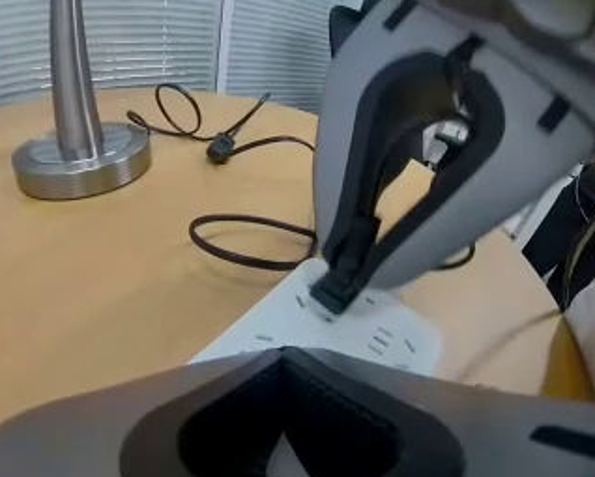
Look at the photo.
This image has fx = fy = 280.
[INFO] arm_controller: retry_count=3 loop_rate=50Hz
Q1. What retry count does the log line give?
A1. The log line gives a retry count of 3.

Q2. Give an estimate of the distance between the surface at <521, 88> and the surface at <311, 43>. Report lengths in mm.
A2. 1070 mm

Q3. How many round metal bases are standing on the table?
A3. There is one round metal base on the table.

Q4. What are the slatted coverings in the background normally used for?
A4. They are normally used to control light and give privacy at a window.

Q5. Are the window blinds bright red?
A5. No, they aren't.

